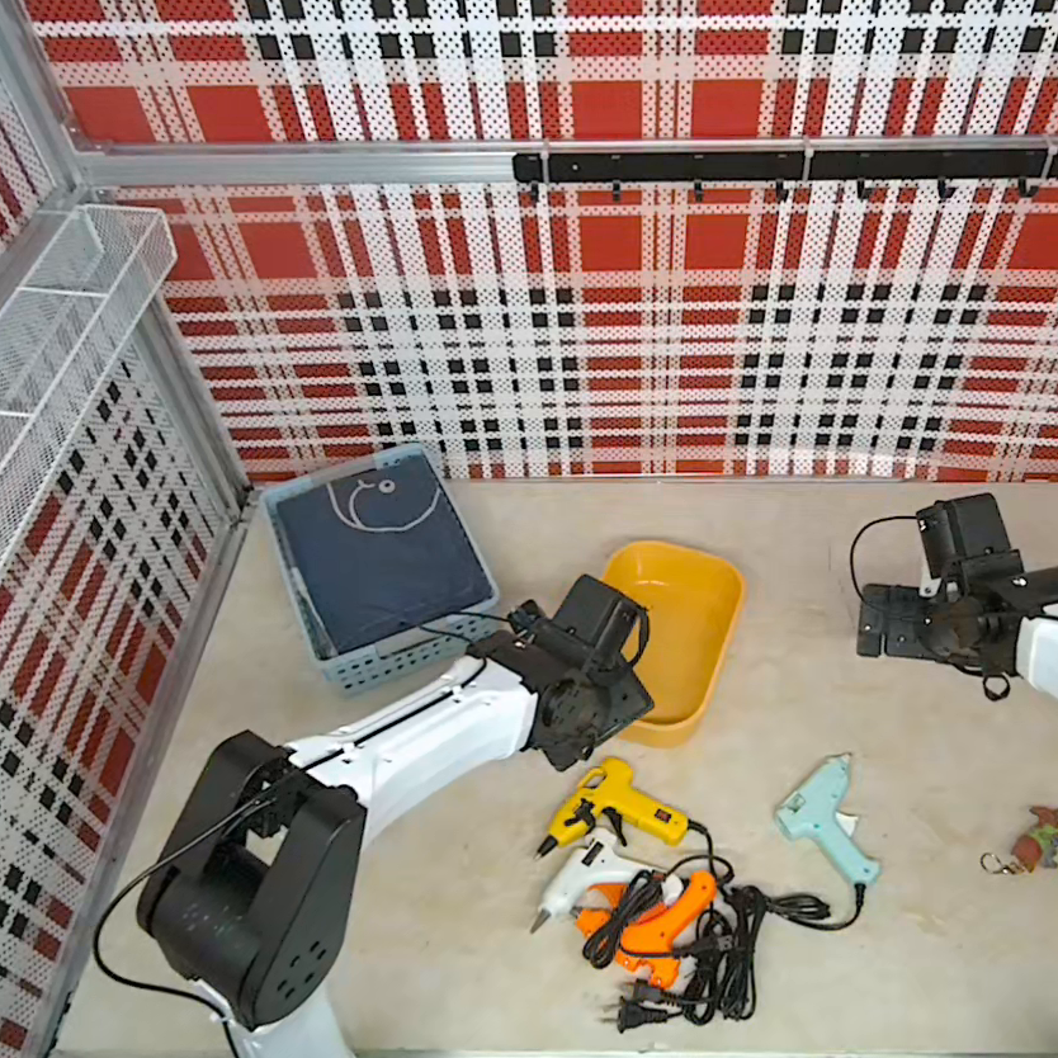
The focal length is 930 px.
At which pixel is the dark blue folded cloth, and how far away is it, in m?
(376, 553), 1.082 m
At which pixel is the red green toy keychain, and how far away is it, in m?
(1038, 848), 0.904 m
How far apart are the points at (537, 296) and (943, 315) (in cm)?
47.7
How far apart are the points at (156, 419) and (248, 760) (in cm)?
76.9
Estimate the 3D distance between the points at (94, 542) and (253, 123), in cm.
45.6
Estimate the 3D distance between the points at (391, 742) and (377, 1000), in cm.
40.7
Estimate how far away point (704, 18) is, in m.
0.832
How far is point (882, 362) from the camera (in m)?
1.147
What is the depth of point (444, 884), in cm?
90.4
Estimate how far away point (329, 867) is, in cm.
46.7
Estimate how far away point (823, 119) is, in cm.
90.6
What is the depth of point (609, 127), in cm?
90.6
